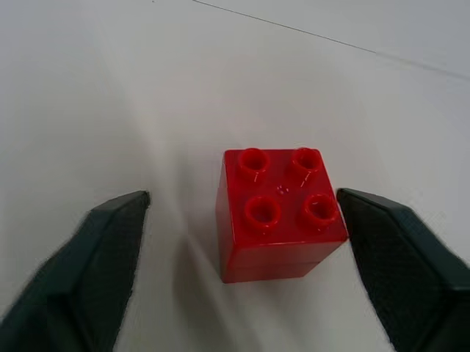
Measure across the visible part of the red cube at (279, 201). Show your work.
Actual size ~ 4.5 cm
Edges: (275, 150), (285, 277)
Size in the image = sqrt((285 - 275)**2 + (277 - 150)**2) = 127 px
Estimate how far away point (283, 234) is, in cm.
8.1
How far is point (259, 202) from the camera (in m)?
0.08
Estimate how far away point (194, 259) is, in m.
0.11
